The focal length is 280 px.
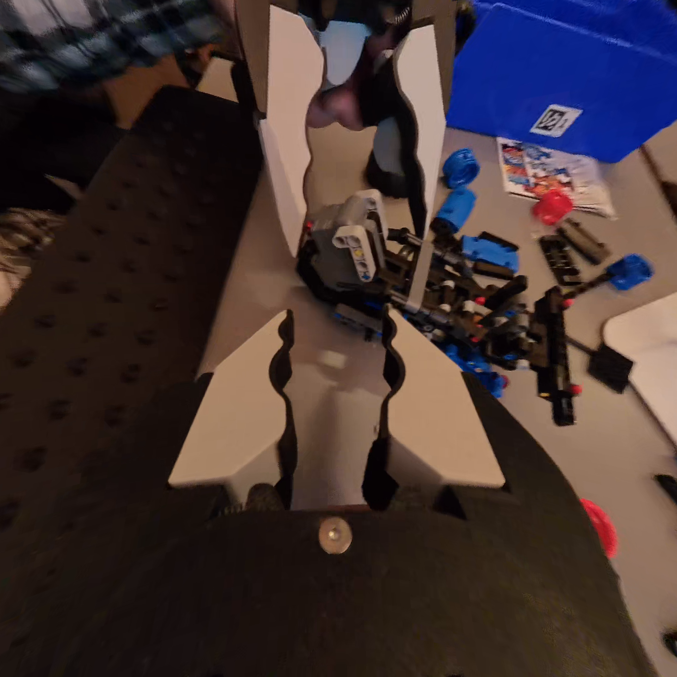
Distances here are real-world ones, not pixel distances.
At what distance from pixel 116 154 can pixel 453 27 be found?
0.226 m

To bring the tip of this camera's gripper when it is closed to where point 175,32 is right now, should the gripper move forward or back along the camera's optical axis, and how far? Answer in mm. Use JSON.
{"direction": "forward", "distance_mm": 37}

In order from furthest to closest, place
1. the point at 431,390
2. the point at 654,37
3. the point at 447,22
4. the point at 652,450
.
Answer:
the point at 654,37 → the point at 652,450 → the point at 447,22 → the point at 431,390

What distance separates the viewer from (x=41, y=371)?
0.141 metres

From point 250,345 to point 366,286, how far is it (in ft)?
0.254

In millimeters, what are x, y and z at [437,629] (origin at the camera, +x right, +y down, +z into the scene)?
(14, 41, 40)

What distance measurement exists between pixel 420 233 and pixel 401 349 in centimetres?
11.5

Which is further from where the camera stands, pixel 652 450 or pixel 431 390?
pixel 652 450

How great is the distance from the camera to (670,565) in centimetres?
18.7

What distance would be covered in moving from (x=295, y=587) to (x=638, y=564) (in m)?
0.267

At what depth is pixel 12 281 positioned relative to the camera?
172mm

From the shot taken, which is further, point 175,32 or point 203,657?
point 175,32

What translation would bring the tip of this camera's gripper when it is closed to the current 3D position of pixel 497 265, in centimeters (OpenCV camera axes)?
(14.4, -5.1, 10.6)

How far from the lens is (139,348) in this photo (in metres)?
0.156

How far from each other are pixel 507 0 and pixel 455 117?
0.693ft

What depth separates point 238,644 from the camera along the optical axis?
3.8 cm

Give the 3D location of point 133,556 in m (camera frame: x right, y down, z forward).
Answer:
(-0.036, 0.038, 0.050)

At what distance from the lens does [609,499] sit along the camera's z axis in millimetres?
198

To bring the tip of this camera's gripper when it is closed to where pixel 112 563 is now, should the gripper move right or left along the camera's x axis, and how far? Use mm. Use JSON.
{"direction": "left", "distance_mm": 39}

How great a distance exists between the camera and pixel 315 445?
0.174 metres

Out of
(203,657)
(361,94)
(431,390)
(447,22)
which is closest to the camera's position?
(203,657)

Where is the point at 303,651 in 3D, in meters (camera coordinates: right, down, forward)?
(-0.005, 0.042, 0.038)

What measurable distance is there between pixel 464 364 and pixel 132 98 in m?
0.490

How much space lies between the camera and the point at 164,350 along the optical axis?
161 millimetres

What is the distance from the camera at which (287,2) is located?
0.121 m

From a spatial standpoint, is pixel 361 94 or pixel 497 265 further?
pixel 497 265

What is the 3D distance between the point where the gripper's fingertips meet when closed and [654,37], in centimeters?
57.0
